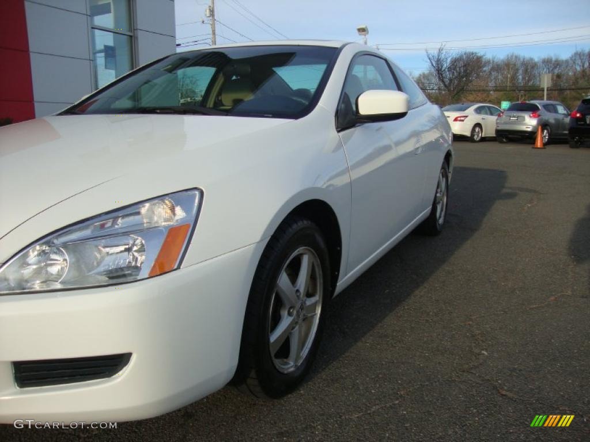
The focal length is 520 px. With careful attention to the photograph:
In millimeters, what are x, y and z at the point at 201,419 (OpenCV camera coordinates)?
(-373, 796, 2070)

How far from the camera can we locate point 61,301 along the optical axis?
146 centimetres

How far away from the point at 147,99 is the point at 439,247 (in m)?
2.84

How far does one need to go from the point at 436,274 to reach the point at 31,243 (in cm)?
300

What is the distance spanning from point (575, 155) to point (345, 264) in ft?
42.0

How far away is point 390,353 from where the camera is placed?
262 centimetres

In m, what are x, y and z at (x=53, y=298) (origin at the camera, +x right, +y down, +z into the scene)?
(-0.68, 0.22, 1.46)

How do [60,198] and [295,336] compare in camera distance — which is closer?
[60,198]

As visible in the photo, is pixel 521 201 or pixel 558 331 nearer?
pixel 558 331

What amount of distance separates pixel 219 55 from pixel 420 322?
2040mm

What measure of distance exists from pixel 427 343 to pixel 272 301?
1133mm

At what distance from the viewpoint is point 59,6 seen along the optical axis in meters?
7.61

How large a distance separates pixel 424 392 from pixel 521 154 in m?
12.4

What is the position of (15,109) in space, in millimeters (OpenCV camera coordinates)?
(-3937, -1569, 7270)

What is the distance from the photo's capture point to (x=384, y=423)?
2.06 metres

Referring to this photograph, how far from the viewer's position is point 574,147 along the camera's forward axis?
15844 mm

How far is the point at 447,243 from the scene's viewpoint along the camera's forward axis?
4.69 m

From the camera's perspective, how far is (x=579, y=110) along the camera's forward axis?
15172 mm

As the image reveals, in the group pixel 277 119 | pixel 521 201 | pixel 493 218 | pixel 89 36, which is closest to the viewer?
pixel 277 119

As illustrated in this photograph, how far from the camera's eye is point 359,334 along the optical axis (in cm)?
285

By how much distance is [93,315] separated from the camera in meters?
1.46

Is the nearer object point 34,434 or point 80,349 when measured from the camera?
point 80,349

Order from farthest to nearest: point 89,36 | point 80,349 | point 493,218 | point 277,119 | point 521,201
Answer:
point 89,36, point 521,201, point 493,218, point 277,119, point 80,349
